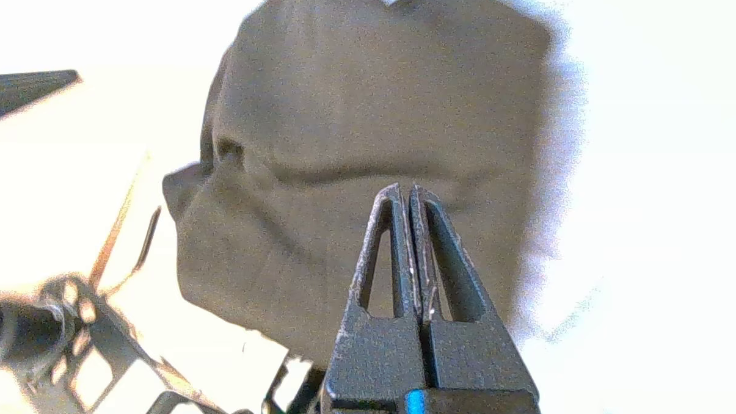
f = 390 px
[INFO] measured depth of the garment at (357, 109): 27.2 centimeters
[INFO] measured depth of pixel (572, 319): 25.3 centimeters
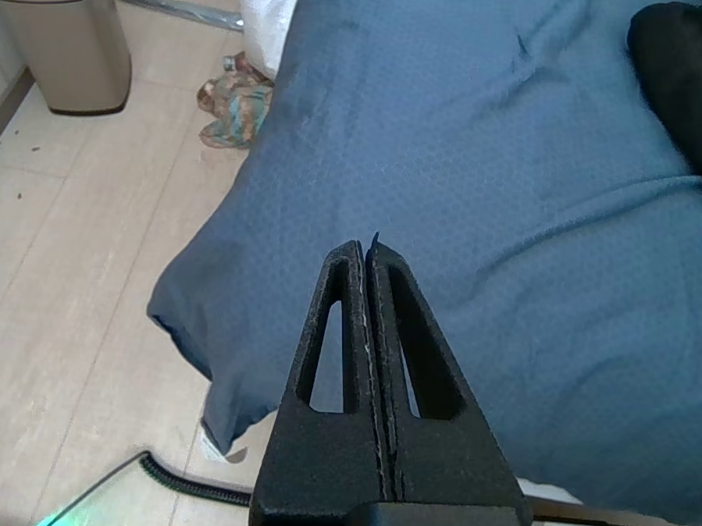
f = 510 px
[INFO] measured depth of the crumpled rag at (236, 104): 121.4 centimeters
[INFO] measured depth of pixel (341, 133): 39.0 centimeters
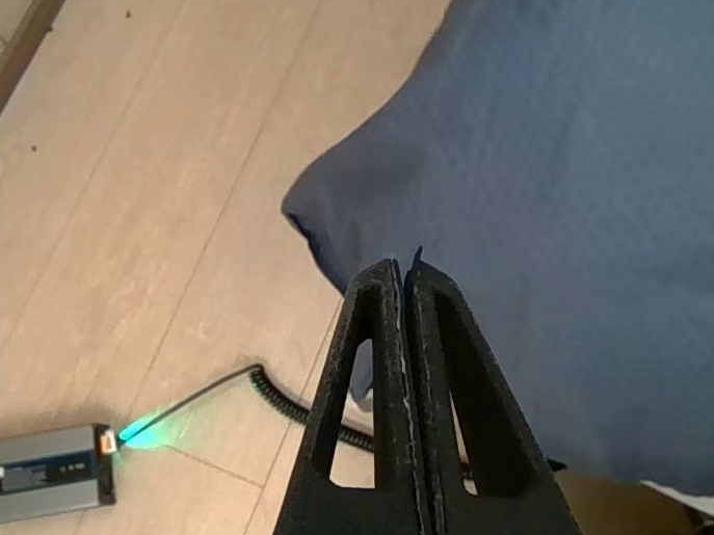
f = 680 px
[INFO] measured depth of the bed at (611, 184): 32.8 centimeters
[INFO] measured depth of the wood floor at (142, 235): 121.3 centimeters
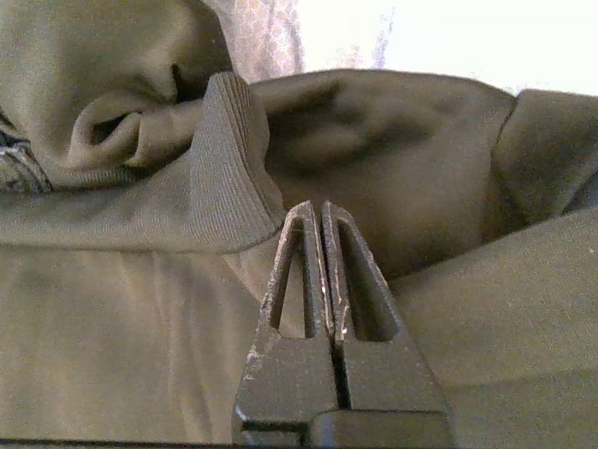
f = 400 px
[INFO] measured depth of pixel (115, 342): 19.7 centimeters
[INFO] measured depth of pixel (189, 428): 17.3 centimeters
